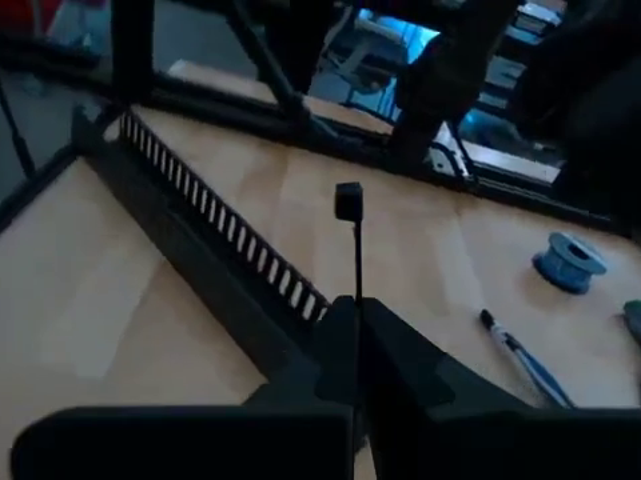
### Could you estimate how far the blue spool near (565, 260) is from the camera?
18.6 inches

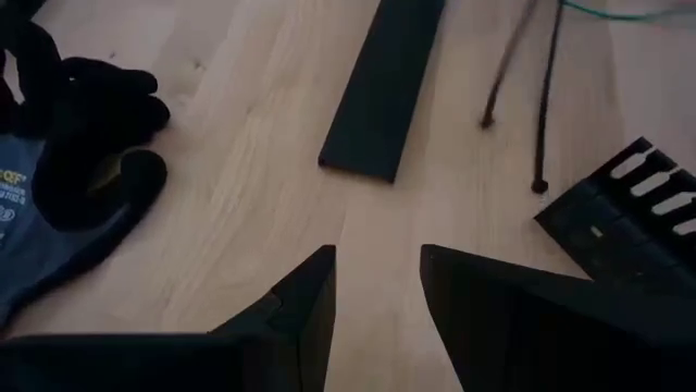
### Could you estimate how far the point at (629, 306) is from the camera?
1.8 inches

